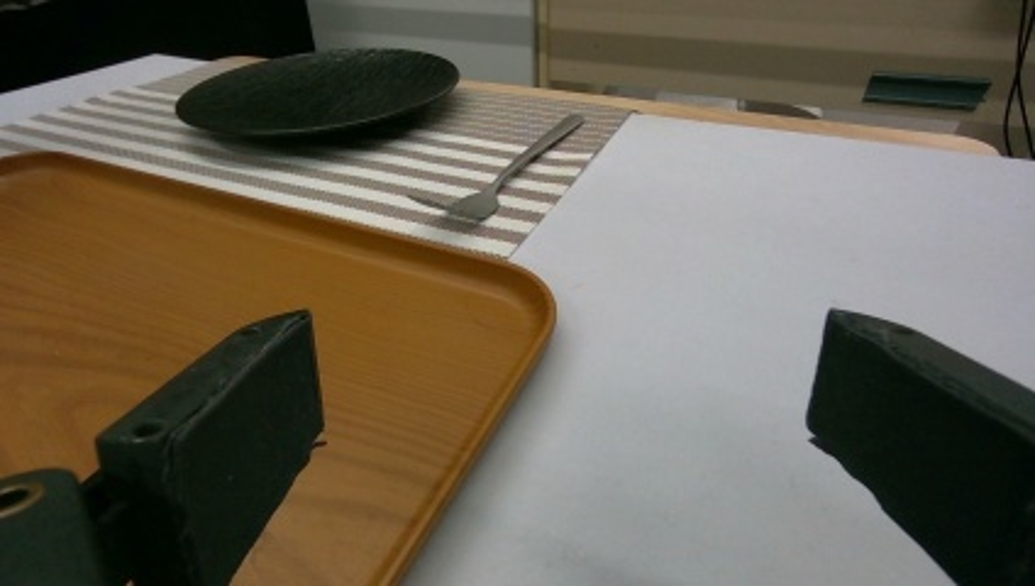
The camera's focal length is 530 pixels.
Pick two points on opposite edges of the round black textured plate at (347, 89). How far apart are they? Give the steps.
Real span ≈ 20.2 cm
Edges: (176, 113), (457, 73)
Span in pixels = √((457 − 176)² + (113 − 73)²) = 284 px
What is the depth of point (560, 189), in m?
0.304
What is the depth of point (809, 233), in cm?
26.2
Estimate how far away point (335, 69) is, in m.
0.464
